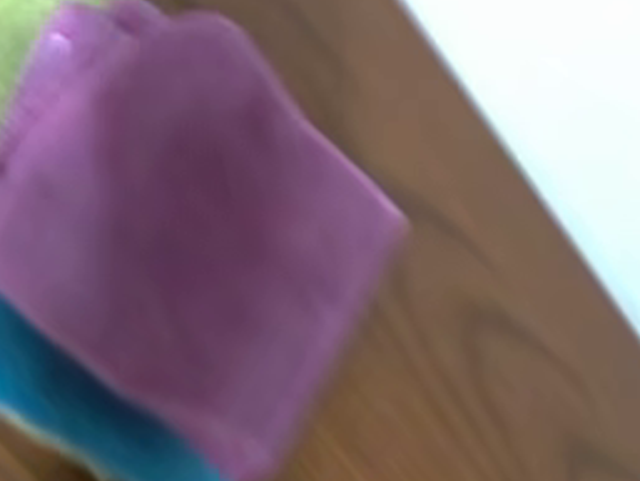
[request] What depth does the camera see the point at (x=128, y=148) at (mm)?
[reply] 242
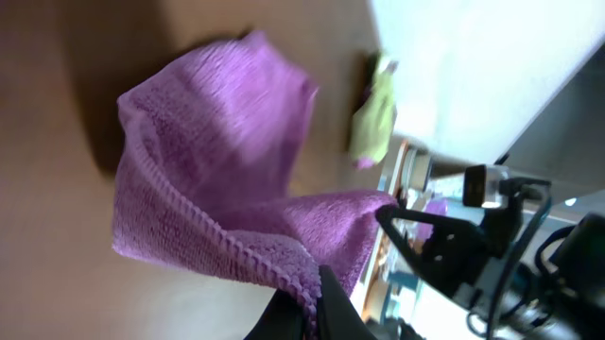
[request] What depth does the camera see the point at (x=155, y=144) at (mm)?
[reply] 192
